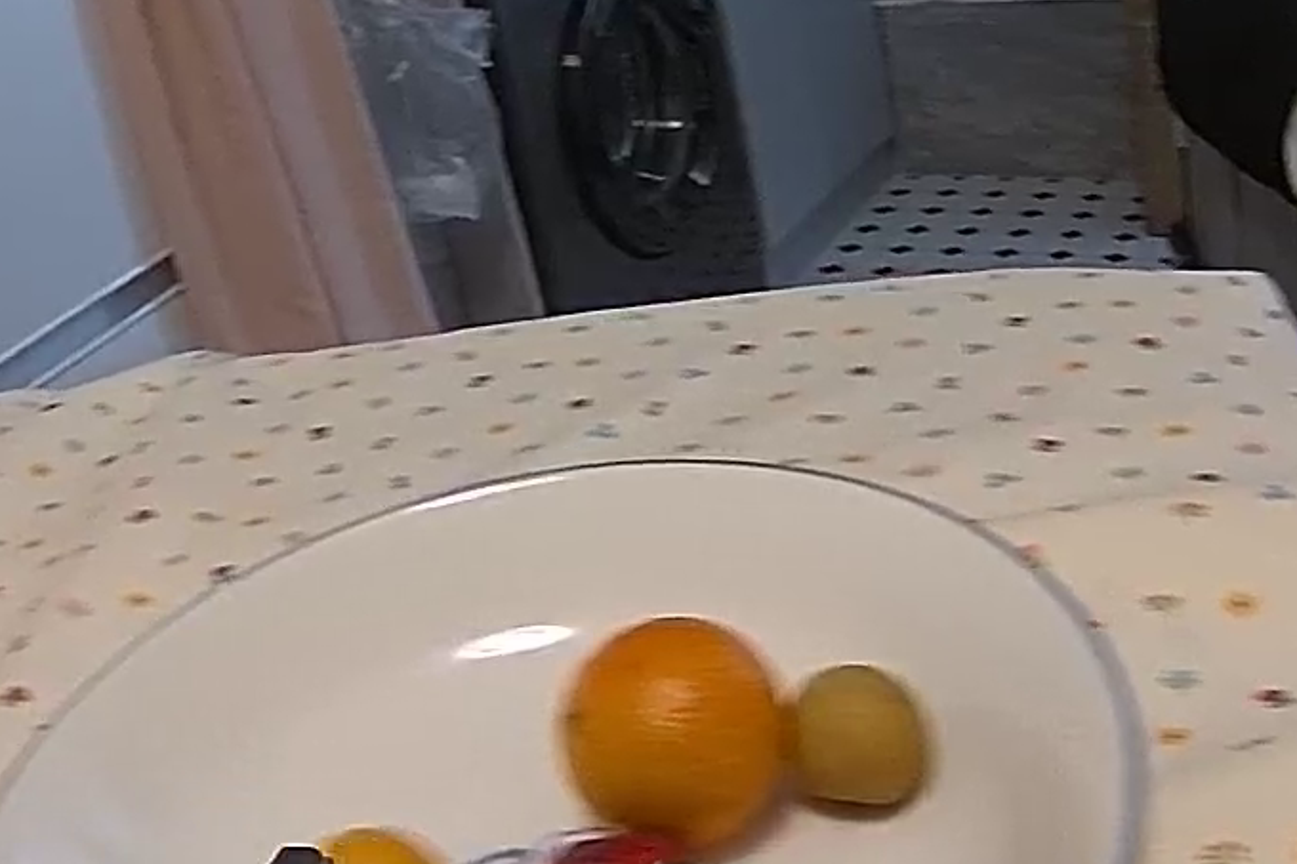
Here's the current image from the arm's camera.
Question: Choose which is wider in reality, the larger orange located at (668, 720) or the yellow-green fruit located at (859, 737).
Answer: The larger orange.

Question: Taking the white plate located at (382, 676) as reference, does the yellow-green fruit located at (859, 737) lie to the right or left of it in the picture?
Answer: Right.

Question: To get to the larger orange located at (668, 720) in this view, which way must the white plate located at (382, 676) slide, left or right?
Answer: Right.

